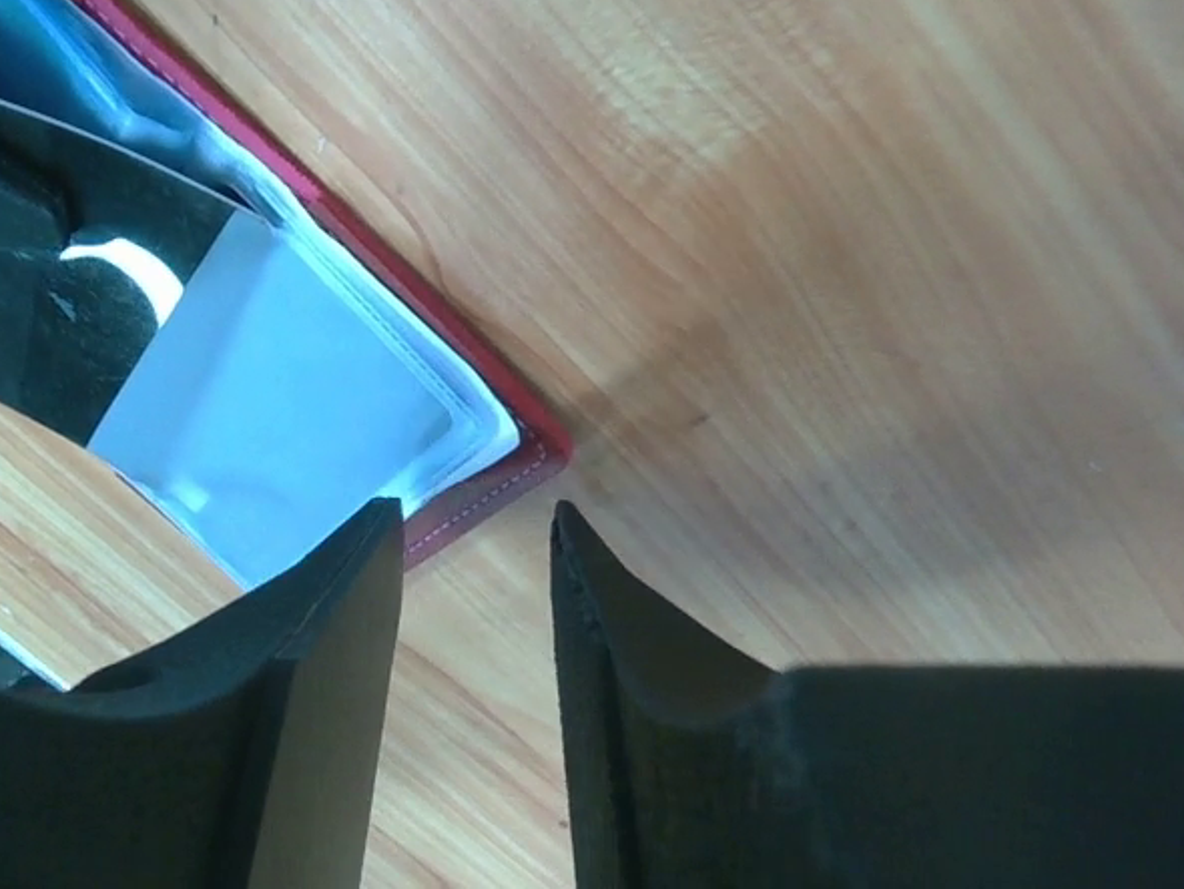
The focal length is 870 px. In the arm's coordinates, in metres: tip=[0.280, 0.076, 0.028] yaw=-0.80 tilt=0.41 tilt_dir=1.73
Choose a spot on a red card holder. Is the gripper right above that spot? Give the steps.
Red card holder: at (484, 492)
Where the gripper would land: (489, 481)
Error right in the picture ≈ -0.001 m
Error up in the picture ≈ -0.004 m
Picture right, in the arm's axes = (cos(yaw), sin(yaw)) = (cos(-0.80), sin(-0.80)) = (0.697, -0.717)
Picture up, in the arm's axes = (-sin(yaw), cos(yaw)) = (0.717, 0.697)
Move = error right · picture right + error up · picture up = -0.001 · (0.697, -0.717) + (-0.004) · (0.717, 0.697) = (-0.004, -0.002) m
Goal = tip + move = (0.280, 0.076) + (-0.004, -0.002) = (0.276, 0.074) m
Distance to move = √((-0.004)² + (-0.002)²) = 0.004 m
Lined up (within 0.02 m)? 0.004 < 0.02, so yes
